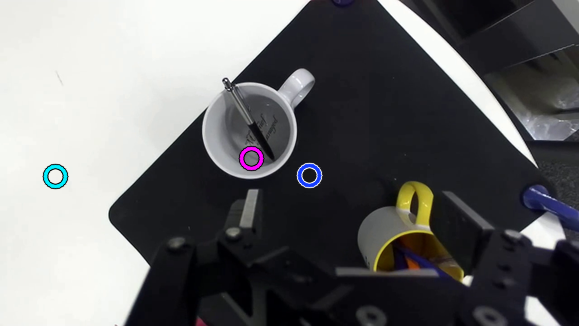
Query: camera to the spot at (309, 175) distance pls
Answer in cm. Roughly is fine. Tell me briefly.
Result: Close to 38 cm.
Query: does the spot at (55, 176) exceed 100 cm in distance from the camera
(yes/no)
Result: no
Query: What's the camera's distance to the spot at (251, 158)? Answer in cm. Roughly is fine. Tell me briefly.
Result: Its depth is about 38 cm.
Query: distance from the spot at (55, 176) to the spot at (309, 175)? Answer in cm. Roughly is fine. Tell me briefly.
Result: It's about 34 cm.
